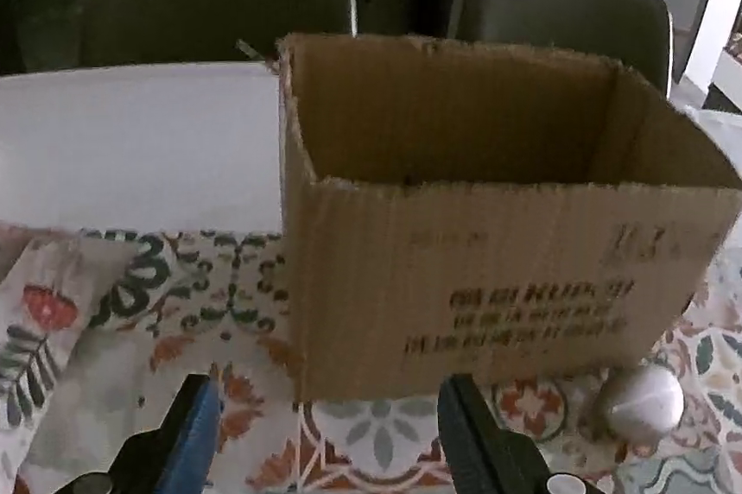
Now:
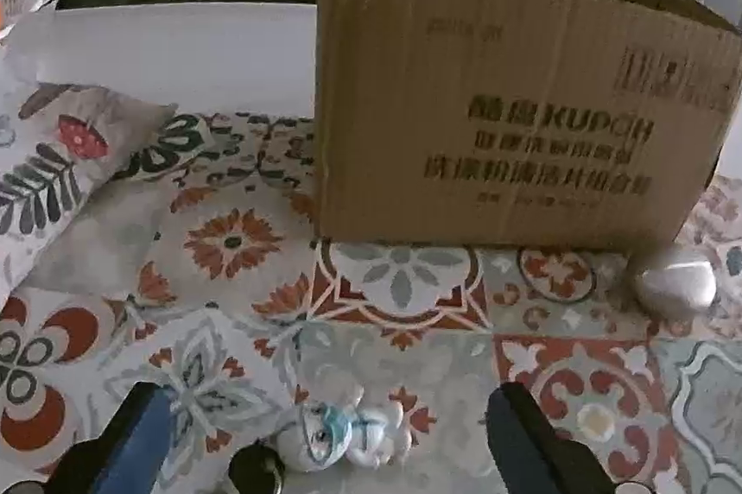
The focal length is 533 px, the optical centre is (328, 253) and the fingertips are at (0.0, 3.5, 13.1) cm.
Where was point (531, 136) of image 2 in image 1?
[511, 311]
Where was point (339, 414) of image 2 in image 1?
out of view
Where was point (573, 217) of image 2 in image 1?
[549, 357]
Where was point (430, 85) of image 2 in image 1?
[410, 287]
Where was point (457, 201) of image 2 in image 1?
[435, 363]
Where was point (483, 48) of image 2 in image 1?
[466, 251]
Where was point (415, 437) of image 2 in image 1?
out of view
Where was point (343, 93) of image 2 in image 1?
[322, 291]
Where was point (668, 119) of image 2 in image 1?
[650, 274]
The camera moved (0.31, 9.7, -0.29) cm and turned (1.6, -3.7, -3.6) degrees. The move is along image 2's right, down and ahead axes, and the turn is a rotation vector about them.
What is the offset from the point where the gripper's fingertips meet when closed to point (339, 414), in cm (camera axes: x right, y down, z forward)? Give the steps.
Match in image 1: out of view, so can't triangulate
Depth ≈ 19.2 cm
Right of the camera ≈ 0.4 cm
Down from the camera ≈ 6.0 cm
From the fingertips = (right, down, depth) − fingertips = (0.4, 6.0, 19.2) − (0.0, 3.5, 13.1) = (0.4, 2.5, 6.1) cm
Would closing now pinch that exact spot? no
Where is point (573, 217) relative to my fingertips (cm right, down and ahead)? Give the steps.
Match in image 1: (549, 357)
Lens distortion: too large to triangulate
Depth ≈ 27.5 cm
Right of the camera ≈ 13.7 cm
Down from the camera ≈ -2.0 cm
From the fingertips = (right, down, depth) − fingertips = (13.7, -2.0, 27.5) − (0.0, 3.5, 13.1) = (13.7, -5.5, 14.4) cm
Would closing now pinch that exact spot? no
